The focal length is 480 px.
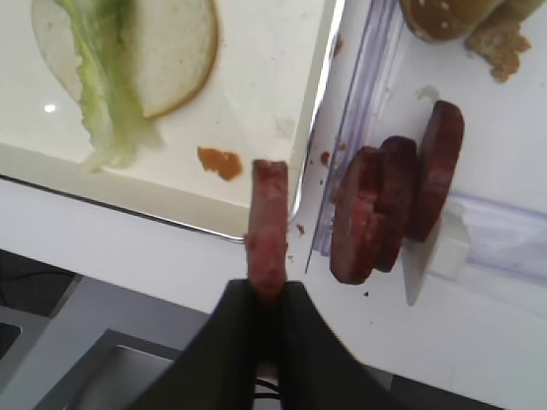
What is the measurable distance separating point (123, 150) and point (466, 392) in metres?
0.22

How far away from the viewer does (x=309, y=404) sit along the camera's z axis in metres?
0.07

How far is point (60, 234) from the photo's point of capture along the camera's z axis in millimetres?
291

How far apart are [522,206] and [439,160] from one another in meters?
0.07

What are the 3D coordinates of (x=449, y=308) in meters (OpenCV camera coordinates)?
(0.091, 0.054, 0.254)

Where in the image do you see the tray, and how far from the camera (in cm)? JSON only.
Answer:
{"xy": [317, 84], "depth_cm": 23.1}

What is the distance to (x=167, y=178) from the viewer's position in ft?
0.86

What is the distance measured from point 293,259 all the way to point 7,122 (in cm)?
18.0

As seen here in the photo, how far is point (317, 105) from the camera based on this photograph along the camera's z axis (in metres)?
0.22

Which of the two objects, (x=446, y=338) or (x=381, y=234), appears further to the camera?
(x=446, y=338)

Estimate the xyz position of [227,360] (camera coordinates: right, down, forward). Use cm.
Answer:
(-0.8, 2.6, 8.3)

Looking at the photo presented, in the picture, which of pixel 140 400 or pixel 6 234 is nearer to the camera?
pixel 140 400

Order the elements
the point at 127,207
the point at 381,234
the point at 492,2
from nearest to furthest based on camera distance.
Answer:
1. the point at 492,2
2. the point at 381,234
3. the point at 127,207

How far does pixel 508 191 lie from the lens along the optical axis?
229 mm

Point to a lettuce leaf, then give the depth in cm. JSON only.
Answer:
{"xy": [97, 54], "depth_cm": 20.9}

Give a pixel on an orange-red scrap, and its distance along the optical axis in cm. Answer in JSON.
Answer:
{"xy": [217, 162], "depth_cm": 25.3}

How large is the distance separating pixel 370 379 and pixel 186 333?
0.49m

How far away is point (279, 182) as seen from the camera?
12.3 centimetres

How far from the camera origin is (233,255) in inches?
10.67

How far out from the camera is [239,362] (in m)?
0.09
